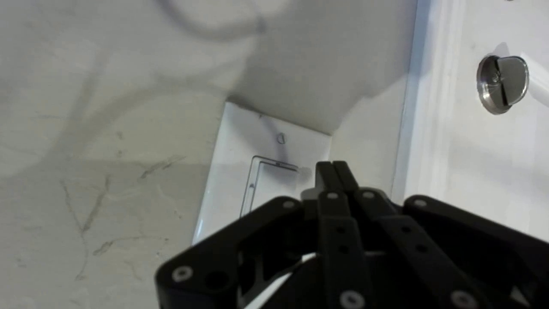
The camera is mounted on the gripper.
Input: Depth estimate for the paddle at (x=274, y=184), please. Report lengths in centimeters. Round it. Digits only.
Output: 20
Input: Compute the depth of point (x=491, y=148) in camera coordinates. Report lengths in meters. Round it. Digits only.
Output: 0.33
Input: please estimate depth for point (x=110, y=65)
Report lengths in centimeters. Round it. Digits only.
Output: 17
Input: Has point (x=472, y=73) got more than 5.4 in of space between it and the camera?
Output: Yep.
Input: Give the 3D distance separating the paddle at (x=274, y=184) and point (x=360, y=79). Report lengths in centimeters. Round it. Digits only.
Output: 11
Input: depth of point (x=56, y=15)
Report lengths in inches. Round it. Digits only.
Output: 6
